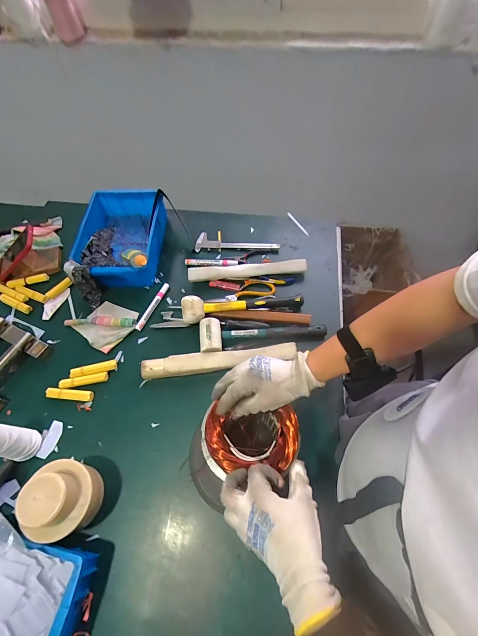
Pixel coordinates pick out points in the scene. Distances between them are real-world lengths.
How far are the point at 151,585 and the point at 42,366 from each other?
1.616ft

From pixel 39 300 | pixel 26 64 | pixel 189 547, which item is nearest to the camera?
pixel 189 547

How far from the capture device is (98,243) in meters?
0.822

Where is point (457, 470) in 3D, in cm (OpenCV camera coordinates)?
(15.9, 11.2, 21.8)

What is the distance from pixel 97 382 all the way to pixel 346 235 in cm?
115.6

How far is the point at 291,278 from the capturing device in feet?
2.549

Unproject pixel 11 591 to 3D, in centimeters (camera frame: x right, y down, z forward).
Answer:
(-32.2, 38.7, 42.4)

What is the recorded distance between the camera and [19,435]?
0.559 meters

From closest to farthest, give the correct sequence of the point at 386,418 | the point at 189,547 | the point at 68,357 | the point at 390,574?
1. the point at 390,574
2. the point at 386,418
3. the point at 189,547
4. the point at 68,357

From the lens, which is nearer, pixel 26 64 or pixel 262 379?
pixel 262 379

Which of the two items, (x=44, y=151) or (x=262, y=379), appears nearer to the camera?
(x=262, y=379)

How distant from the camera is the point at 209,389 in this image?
625 millimetres

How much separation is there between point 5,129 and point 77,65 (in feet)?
1.816

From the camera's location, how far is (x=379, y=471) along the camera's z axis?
33.8cm

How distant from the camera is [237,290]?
77.0cm

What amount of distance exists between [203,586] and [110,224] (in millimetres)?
922

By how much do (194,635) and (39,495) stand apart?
31.9 centimetres

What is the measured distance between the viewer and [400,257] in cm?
142.2

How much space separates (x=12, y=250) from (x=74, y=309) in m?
0.293

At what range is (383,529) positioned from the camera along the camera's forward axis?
308 millimetres

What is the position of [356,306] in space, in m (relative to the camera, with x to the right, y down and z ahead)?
(0.440, -0.045, 1.125)

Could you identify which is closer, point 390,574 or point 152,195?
point 390,574

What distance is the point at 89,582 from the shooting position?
1.607ft
